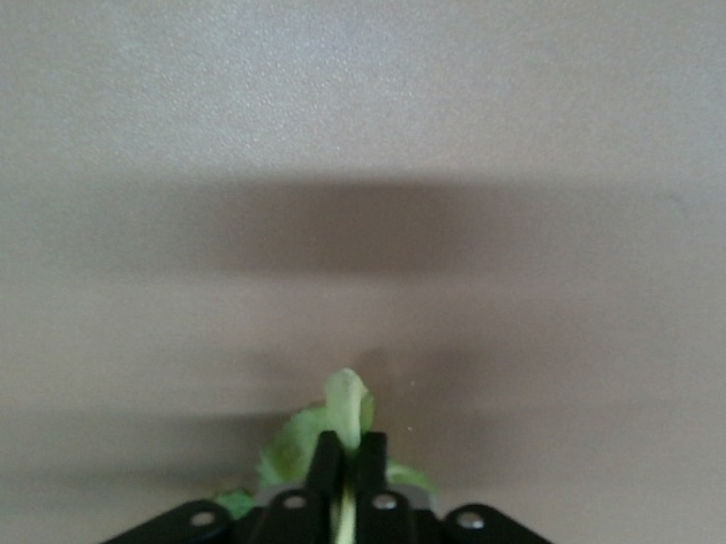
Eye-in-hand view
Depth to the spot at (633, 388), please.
17.1 centimetres

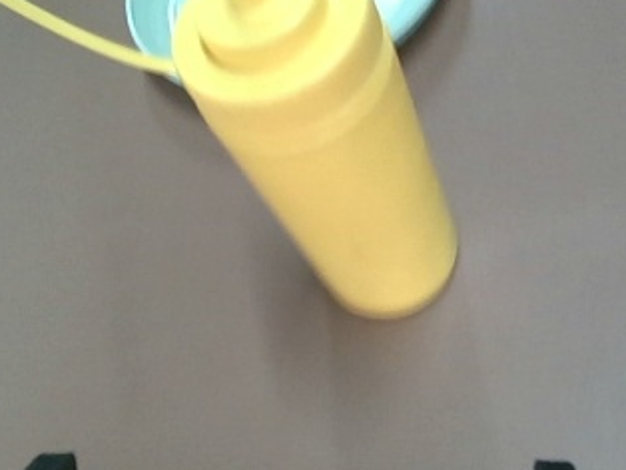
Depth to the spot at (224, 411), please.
34.9 centimetres

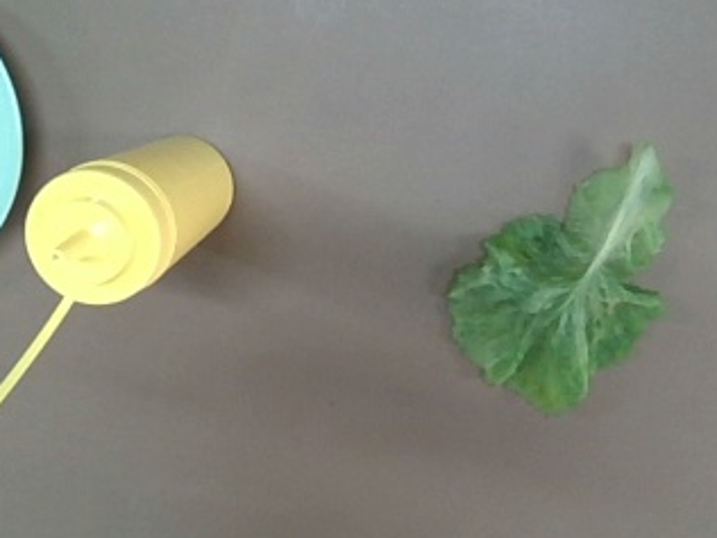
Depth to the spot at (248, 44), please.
52.6 centimetres

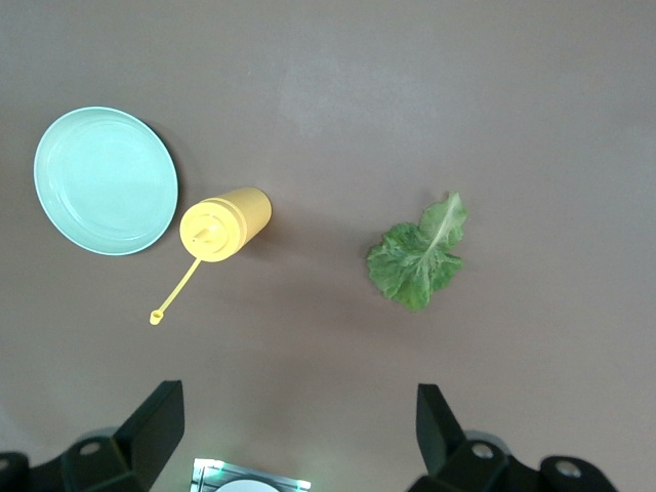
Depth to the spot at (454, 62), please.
49.6 centimetres

